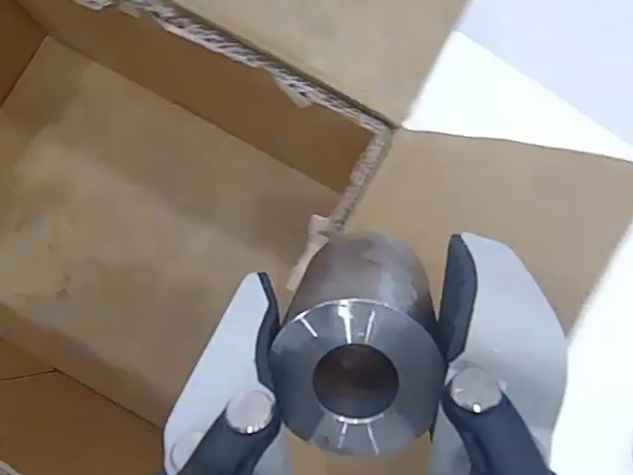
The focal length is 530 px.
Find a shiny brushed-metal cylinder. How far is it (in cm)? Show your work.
Location: (356, 348)
Edge pixels: (273, 344), (439, 344)
Size in pixels = 439 − 273 = 166 px
Real size ≈ 3.2 cm
Distance from the camera = focal length × real size ÷ size in pixels = 530 × 3.2 ÷ 166 = 10.2 cm
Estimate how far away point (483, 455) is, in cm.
7.7
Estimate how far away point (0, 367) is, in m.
0.334
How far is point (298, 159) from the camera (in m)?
0.362
